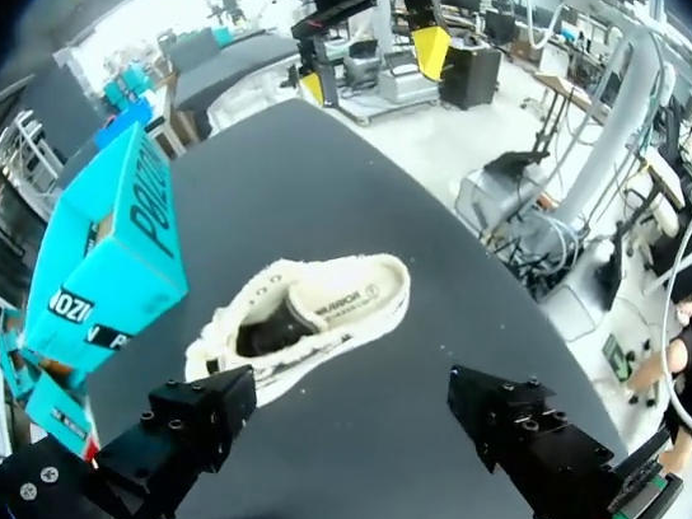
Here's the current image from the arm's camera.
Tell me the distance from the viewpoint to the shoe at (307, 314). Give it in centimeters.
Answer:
22.1 cm, roughly.
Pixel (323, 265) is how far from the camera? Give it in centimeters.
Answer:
25.5 cm from the camera.
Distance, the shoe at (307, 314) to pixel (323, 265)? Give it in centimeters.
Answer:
It comes to 5.5 cm.
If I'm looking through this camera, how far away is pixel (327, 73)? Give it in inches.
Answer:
It's 7.4 in away.
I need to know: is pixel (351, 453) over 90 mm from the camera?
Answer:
yes
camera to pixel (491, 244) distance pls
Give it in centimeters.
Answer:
It's about 101.3 cm away.
